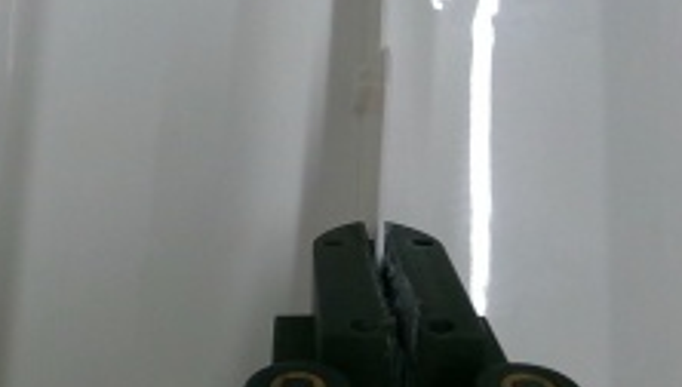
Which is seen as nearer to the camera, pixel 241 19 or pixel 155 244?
pixel 155 244

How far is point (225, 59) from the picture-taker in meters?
0.218

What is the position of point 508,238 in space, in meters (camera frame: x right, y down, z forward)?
(0.055, 0.015, 0.222)

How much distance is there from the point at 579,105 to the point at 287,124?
0.103 metres

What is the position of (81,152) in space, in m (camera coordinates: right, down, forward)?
(-0.080, -0.013, 0.203)

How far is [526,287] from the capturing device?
0.219 metres

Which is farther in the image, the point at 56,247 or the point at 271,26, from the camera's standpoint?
the point at 271,26

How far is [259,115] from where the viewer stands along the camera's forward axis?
216mm

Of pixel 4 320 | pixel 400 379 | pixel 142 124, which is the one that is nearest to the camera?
pixel 400 379

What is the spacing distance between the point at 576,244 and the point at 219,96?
127mm

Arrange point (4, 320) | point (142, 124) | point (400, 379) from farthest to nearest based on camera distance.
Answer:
point (142, 124)
point (4, 320)
point (400, 379)

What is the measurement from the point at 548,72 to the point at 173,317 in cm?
15.2

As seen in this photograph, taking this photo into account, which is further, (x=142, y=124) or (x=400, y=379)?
(x=142, y=124)

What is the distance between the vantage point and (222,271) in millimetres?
202

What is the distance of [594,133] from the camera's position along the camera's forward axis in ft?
0.775

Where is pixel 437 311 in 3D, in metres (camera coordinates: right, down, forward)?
(0.014, 0.017, 0.094)

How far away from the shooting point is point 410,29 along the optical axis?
231 millimetres

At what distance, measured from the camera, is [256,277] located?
203 mm

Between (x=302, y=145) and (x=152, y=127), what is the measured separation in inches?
1.88

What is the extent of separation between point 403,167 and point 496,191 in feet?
0.108

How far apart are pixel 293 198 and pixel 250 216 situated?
0.048ft

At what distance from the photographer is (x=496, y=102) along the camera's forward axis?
0.232m

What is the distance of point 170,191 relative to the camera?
205 millimetres
